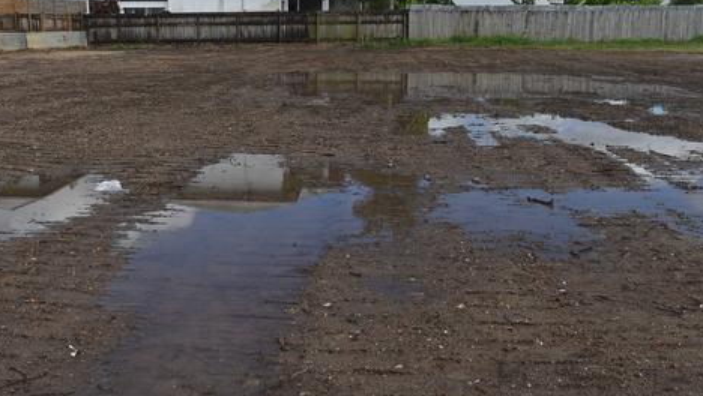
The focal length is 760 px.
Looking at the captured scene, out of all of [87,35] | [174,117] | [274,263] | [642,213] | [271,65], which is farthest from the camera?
[87,35]

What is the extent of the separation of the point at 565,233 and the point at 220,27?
33.3 m

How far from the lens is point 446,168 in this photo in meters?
8.73

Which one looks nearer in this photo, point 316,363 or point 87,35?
point 316,363

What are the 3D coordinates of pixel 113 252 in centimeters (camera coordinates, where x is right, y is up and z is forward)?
(-182, -42, 569)

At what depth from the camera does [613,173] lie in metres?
8.68

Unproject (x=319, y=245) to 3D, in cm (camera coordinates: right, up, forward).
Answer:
(-26, -37, 597)

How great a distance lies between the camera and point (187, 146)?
390 inches

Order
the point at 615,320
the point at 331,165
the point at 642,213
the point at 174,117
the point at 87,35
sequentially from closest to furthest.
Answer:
the point at 615,320 → the point at 642,213 → the point at 331,165 → the point at 174,117 → the point at 87,35

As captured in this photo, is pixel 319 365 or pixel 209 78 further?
pixel 209 78

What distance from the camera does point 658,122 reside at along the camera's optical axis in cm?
1257

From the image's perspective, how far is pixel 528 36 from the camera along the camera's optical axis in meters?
37.4

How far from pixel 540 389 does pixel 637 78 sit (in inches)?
730

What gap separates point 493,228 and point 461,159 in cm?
290

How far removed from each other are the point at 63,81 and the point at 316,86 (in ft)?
20.5

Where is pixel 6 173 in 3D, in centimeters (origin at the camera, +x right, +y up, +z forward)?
(-385, 28, 825)

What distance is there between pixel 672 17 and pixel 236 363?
38741 mm

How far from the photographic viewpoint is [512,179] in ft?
27.3

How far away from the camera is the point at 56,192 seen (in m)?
7.47

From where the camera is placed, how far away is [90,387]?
367cm

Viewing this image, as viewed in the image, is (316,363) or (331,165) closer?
(316,363)

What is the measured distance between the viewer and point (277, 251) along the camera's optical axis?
19.1ft

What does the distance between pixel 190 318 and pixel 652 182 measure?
5.69m
